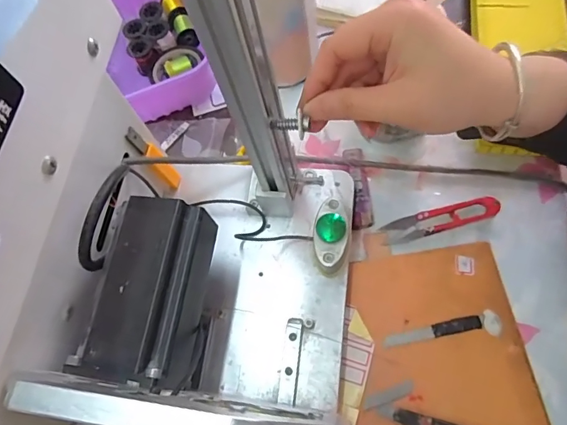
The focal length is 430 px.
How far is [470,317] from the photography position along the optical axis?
345 mm

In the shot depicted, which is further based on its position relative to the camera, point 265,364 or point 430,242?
point 430,242

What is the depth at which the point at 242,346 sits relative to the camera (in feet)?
1.13

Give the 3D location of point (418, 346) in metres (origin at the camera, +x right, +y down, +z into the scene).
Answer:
(0.106, 0.106, 0.342)

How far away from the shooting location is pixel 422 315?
35.1 cm

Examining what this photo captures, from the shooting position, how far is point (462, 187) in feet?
1.28

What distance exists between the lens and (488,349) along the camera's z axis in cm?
33.4

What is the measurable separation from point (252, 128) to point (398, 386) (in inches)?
8.84

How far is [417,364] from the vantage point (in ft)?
1.11

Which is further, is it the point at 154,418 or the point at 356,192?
the point at 356,192

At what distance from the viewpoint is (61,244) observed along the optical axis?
26.9cm

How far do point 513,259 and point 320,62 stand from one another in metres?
0.24

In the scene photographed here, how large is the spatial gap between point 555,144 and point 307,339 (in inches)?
8.63

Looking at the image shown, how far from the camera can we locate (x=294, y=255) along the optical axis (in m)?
0.37

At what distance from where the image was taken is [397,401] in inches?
12.96

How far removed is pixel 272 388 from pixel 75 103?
237 mm

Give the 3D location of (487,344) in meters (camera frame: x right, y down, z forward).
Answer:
(0.157, 0.102, 0.335)

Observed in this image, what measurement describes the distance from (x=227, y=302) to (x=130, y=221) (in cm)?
11.4

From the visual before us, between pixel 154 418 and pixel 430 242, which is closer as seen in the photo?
pixel 154 418

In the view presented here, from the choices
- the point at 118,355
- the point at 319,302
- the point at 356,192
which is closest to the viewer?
the point at 118,355

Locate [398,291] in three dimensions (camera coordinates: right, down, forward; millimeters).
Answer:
(96, 65, 361)

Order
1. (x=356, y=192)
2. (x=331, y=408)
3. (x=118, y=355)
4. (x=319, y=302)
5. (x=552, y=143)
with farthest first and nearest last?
(x=356, y=192), (x=319, y=302), (x=331, y=408), (x=552, y=143), (x=118, y=355)

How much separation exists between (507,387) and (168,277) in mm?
259
